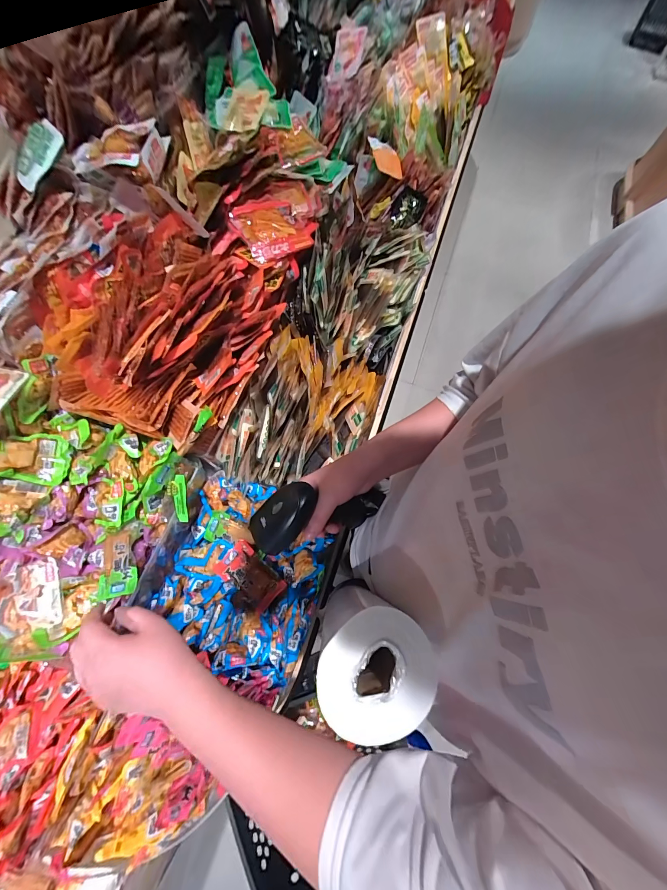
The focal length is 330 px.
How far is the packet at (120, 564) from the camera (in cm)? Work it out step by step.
Edge pixels: (123, 529), (116, 599)
Physical size ≈ 9.5 cm
Apparent size = √((123 − 116)² + (599 − 529)²) = 70 px
Distance from the camera = focal length × physical size ÷ apparent size = 330 × 9.5 ÷ 70 = 44.8 cm
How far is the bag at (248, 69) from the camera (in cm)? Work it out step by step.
Edge pixels: (242, 22), (288, 128)
Physical size ≈ 22.8 cm
Apparent size = √((288 − 242)² + (128 − 22)²) = 116 px
Distance from the camera = focal length × physical size ÷ apparent size = 330 × 22.8 ÷ 116 = 64.9 cm
